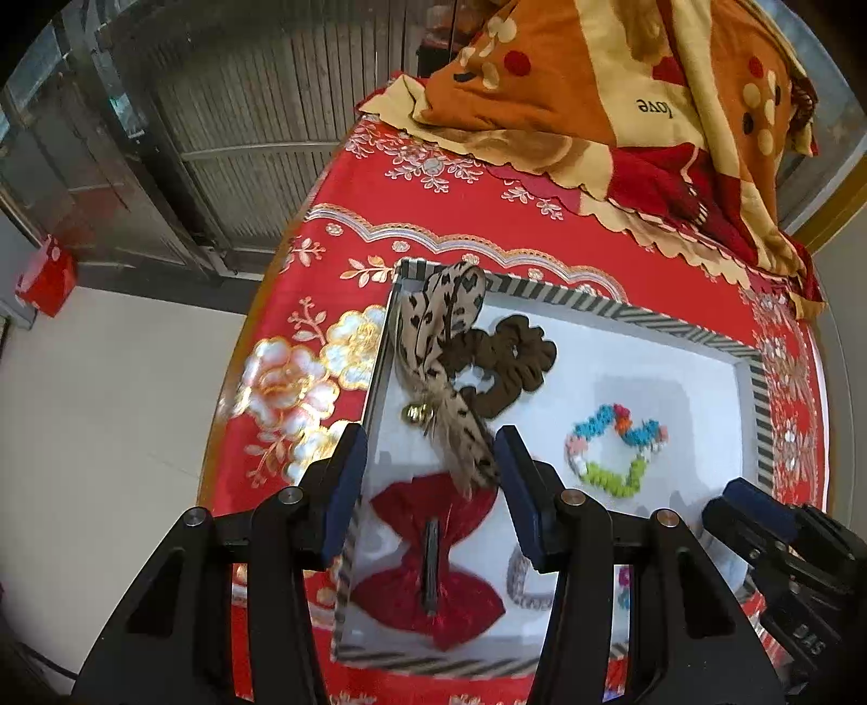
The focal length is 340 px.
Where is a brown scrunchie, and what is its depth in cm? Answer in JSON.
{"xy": [516, 353], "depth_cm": 19.1}
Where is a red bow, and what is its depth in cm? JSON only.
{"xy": [389, 596], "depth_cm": 14.1}
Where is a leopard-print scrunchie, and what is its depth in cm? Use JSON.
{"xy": [447, 307], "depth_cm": 16.2}
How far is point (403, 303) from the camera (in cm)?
17.4
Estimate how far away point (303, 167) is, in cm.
65.5
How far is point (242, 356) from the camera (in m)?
0.186
